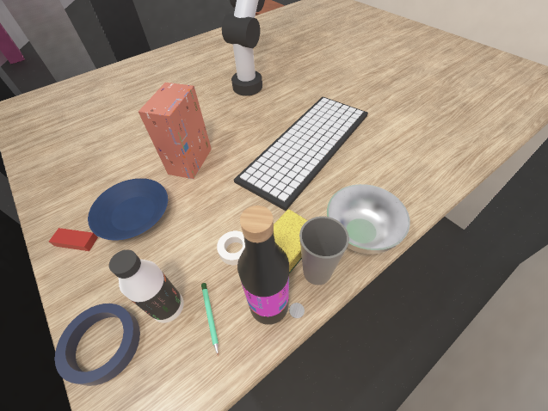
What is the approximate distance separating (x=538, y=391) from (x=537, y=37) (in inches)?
36.61

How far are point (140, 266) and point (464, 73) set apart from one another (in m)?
0.967

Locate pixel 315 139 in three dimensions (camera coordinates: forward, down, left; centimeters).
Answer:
(64.7, -14.8, -9.3)

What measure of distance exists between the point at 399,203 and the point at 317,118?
1.025 feet

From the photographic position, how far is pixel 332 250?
440 mm

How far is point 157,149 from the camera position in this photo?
56.1cm

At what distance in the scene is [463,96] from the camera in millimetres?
756

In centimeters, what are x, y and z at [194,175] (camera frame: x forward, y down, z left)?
(61.0, -6.3, 16.8)

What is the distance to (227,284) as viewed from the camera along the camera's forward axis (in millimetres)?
465

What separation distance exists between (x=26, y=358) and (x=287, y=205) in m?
0.734

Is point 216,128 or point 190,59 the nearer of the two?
point 216,128

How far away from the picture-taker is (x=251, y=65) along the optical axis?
750mm

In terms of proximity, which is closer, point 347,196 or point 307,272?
point 307,272

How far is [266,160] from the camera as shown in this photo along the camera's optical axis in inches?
24.09

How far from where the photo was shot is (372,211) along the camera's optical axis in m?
0.526

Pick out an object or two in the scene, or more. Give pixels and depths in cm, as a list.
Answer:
- box (177, 129): 51.4 cm
- bottle (146, 286): 34.6 cm

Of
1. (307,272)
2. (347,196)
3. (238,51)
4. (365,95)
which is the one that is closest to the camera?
(307,272)

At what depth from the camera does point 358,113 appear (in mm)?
699
